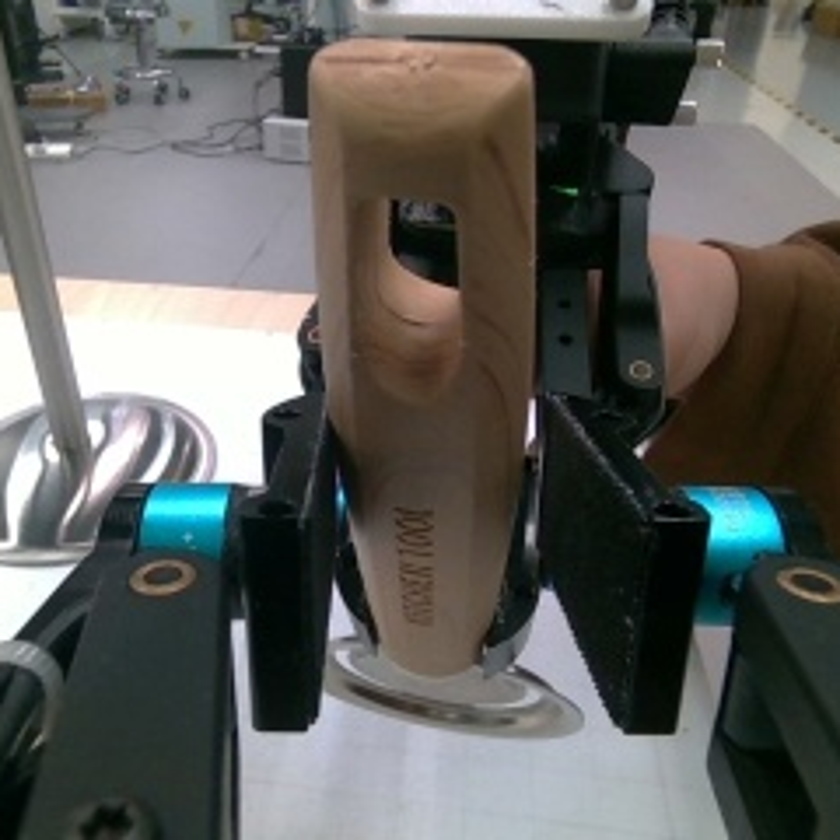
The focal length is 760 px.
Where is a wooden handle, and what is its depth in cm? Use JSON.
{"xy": [421, 106], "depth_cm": 7.7}
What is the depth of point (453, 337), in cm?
8.4
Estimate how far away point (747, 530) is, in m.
0.076
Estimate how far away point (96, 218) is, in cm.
239.5
